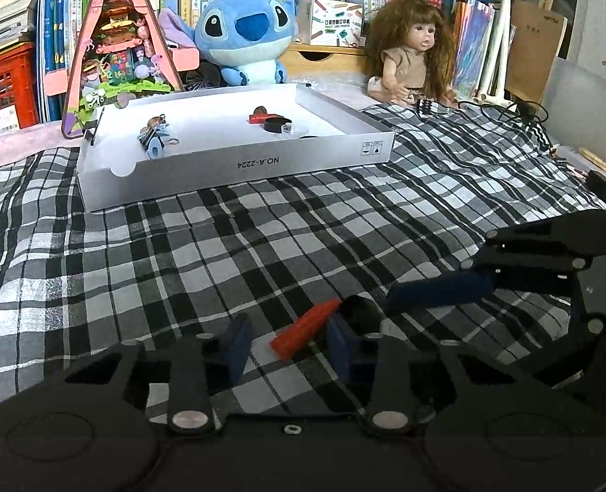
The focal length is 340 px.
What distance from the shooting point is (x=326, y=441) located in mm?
55

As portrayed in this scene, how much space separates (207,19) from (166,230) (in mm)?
347

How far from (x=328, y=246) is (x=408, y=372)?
0.157m

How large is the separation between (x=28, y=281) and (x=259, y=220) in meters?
0.168

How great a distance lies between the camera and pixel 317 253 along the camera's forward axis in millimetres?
224

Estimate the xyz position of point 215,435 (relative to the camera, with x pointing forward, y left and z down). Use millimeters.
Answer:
(55, 16, 36)

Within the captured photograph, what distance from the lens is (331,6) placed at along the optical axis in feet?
1.758

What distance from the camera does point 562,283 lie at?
0.433 ft

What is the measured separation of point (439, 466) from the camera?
45 millimetres

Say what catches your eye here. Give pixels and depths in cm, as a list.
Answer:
- doll (409,51): 55.6 cm
- black round lid (277,125): 38.1 cm
- white shallow box (231,166): 26.9 cm
- keychain (154,136): 31.8 cm
- pink triangular model house (121,42): 34.1 cm
- Stitch plush (247,33): 39.6 cm

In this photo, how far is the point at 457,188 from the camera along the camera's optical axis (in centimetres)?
31.9

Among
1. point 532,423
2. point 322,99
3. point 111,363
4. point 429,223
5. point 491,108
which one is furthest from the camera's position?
point 491,108

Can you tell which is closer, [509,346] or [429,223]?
[509,346]

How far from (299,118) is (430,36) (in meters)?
0.350

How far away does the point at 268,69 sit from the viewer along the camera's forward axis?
1.513 feet

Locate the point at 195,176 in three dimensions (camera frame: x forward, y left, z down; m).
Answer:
(0.259, 0.085, -0.055)

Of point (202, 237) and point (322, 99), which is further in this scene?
point (322, 99)

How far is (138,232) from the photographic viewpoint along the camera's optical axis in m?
0.221
